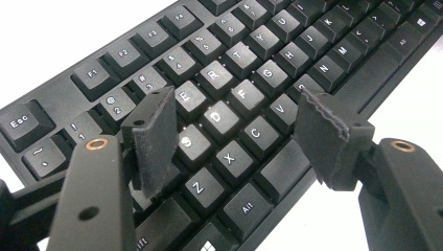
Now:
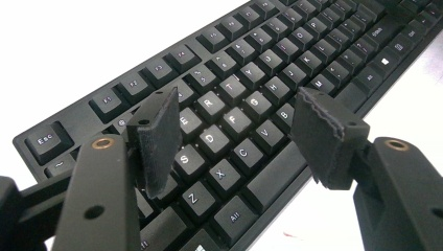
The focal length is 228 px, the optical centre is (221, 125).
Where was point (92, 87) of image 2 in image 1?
[76, 59]
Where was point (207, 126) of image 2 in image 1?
[212, 102]
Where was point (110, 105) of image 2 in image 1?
[96, 79]
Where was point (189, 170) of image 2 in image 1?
[193, 155]
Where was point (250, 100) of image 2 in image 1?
[262, 71]
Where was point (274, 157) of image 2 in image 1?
[291, 137]
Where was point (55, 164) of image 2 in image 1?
[34, 151]
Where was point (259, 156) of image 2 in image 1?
[274, 137]
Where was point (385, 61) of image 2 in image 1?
[420, 22]
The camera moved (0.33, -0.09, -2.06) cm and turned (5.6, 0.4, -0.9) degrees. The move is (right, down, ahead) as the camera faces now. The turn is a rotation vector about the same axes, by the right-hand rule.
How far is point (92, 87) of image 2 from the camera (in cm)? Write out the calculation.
In image 1: (76, 59)
Lens distortion: small
Without the rotation = (76, 59) rotated by (-5.6, -0.4, 0.9) degrees = (78, 80)
Parallax in x = 78 − 92 = -14 px
Pixels from centre = 78 − 221 = -143 px
Depth = (focal length × move right − pixels from centre × move ahead) / parallax = (228 × 0.33 − (-143) × (-2.06)) / (-14) = (75.24 − 294.58) / (-14) = -219.34 / (-14) = 15.7 cm
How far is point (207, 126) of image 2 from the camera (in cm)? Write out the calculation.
In image 1: (212, 102)
Lens distortion: small
Without the rotation = (212, 102) rotated by (-5.6, -0.4, 0.9) degrees = (211, 124)
Parallax in x = 211 − 207 = 4 px, too small to triangulate
Depth ≈ 13.9 cm
